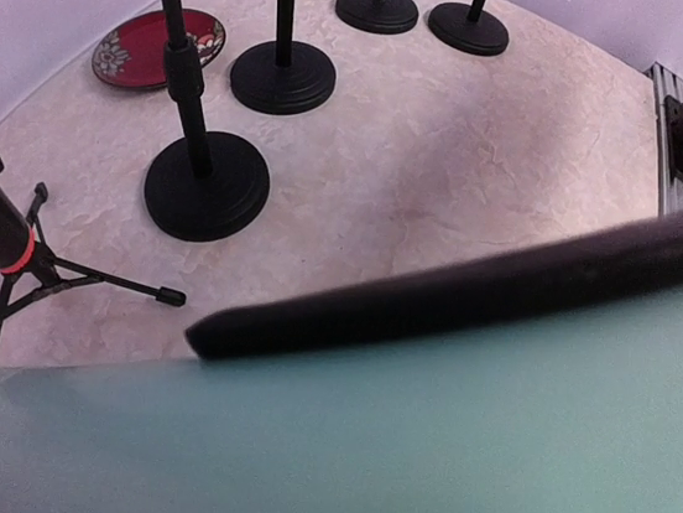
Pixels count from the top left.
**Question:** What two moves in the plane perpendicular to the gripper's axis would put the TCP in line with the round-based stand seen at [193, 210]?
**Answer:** 0.123 meters left, then 0.042 meters down.

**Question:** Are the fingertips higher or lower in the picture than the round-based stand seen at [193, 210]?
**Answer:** Lower.

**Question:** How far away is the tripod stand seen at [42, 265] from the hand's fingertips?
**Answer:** 0.272 meters.

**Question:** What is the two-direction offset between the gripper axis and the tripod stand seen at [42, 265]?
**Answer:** 0.216 meters left, then 0.045 meters down.

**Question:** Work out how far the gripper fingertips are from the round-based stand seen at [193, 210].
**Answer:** 0.281 meters.

